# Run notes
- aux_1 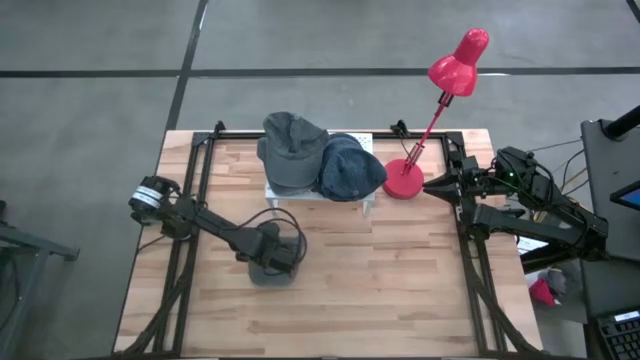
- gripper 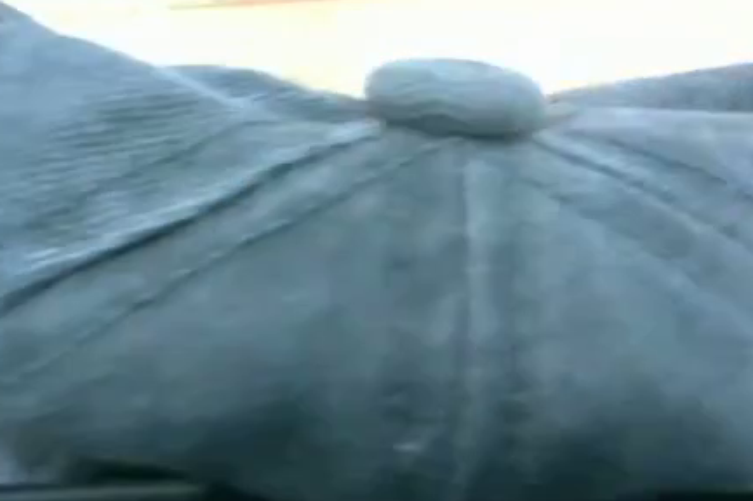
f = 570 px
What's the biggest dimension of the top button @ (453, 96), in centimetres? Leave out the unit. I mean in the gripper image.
2.5
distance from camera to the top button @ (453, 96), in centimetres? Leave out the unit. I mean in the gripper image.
7.7
